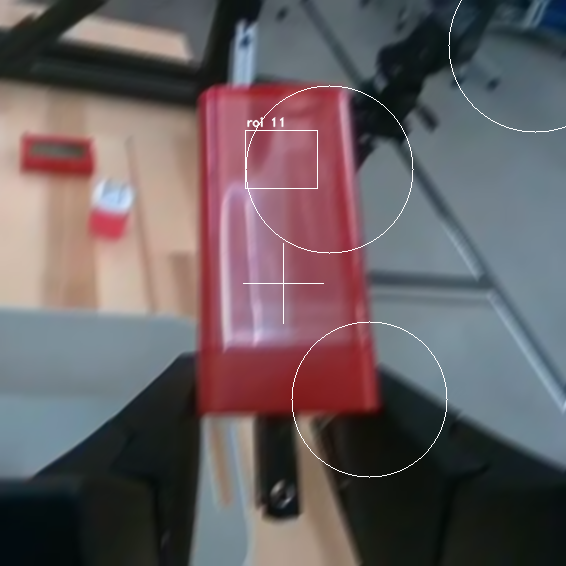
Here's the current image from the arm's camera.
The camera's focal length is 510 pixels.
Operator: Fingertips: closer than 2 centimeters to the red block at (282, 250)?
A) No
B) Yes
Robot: A
